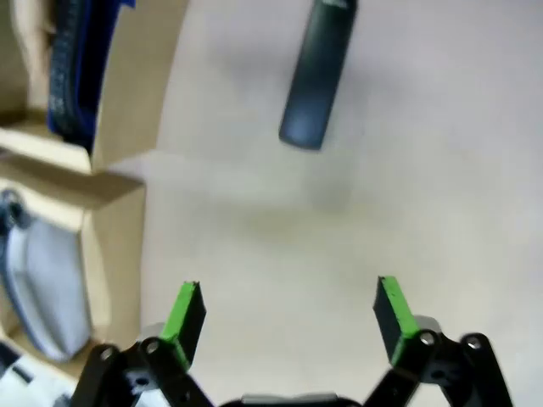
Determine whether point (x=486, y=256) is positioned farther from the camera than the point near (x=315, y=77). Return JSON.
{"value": true}

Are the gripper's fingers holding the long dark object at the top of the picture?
No, the long dark object is lying away from the gripper's fingers.

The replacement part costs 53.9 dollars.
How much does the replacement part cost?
The replacement part costs 53.9 dollars.

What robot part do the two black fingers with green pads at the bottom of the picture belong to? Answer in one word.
Gripper

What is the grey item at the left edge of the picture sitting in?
The grey item is sitting in an open cardboard box.

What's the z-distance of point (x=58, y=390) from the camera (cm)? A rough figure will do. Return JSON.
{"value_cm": 43}

